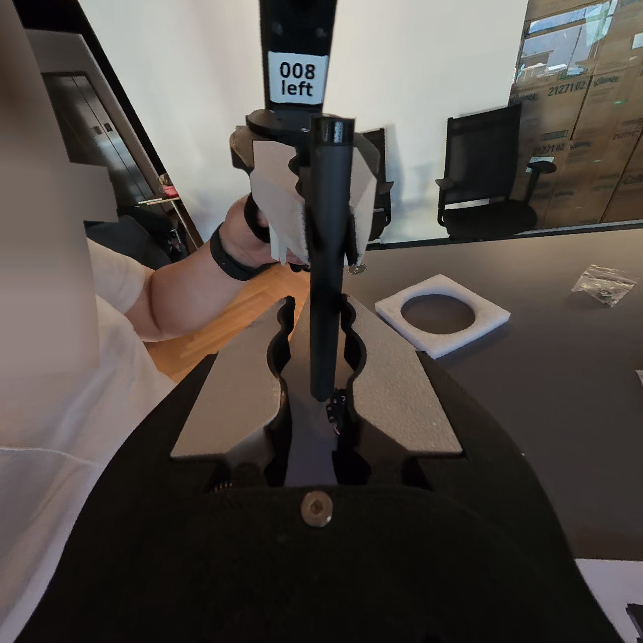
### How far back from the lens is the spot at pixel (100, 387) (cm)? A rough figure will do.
Roughly 23 centimetres.

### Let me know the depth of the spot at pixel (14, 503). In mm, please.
Roughly 157 millimetres.

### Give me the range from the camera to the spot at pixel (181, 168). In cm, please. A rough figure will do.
Roughly 249 centimetres.

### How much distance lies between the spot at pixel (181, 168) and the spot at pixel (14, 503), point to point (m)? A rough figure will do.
Roughly 2.99 metres.

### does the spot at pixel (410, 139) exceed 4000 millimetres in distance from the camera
No.

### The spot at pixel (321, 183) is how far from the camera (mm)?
Roughly 105 millimetres.

